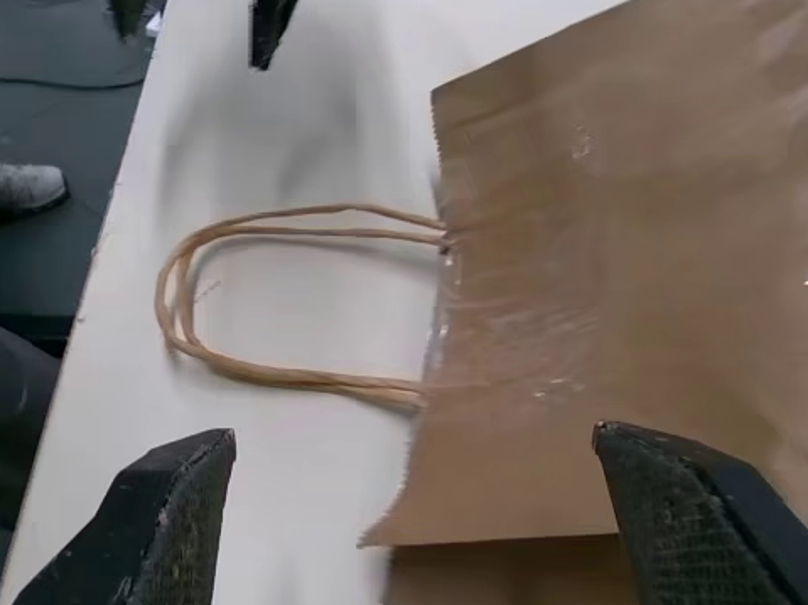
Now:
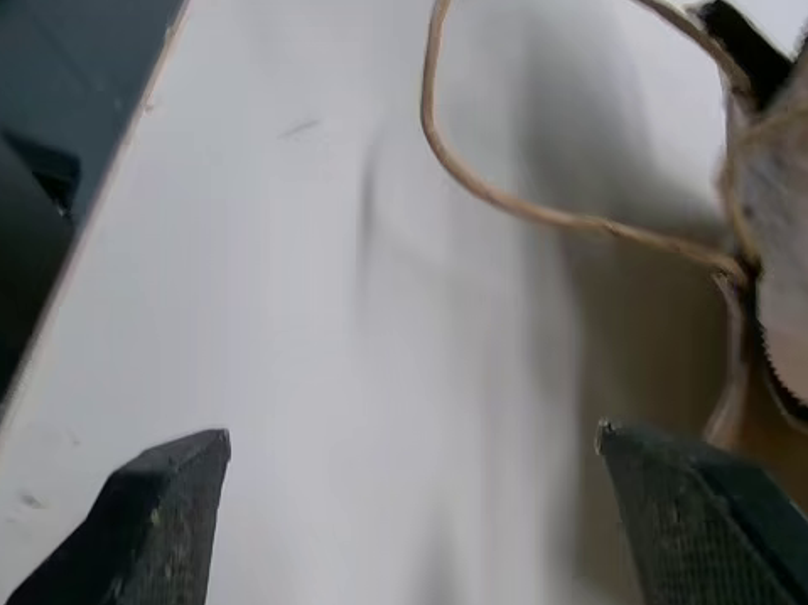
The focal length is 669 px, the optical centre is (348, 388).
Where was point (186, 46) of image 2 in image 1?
[100, 263]
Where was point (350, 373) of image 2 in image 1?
[269, 486]
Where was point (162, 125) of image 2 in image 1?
[89, 333]
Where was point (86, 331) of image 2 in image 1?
[48, 516]
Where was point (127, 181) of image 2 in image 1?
[66, 387]
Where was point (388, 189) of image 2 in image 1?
[283, 318]
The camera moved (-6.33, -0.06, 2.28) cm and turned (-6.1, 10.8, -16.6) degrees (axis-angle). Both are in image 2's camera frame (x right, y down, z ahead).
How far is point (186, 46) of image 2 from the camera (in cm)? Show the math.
Same point in image 1: (100, 263)
Lens distortion: small
Without the rotation = (100, 263) rotated by (6.1, -10.8, 16.6) degrees = (-1, 79)
Disparity in x = -1 − 186 = -187 px
Pixels from centre = -1 − 348 = -349 px
Depth = (focal length × move right − pixels from centre × move ahead) / disparity = (669 × (-6.33) − (-349) × 2.28) / (-187) = (-4234.77 − (-795.72)) / (-187) = -3439.05 / (-187) = 18.4 cm
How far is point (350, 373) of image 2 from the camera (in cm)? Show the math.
Same point in image 1: (269, 486)
Lens distortion: small
Without the rotation = (269, 486) rotated by (6.1, -10.8, 16.6) degrees = (124, 371)
Disparity in x = 124 − 350 = -226 px
Pixels from centre = 124 − 348 = -224 px
Depth = (focal length × move right − pixels from centre × move ahead) / disparity = (669 × (-6.33) − (-224) × 2.28) / (-226) = (-4234.77 − (-510.72)) / (-226) = -3724.05 / (-226) = 16.5 cm
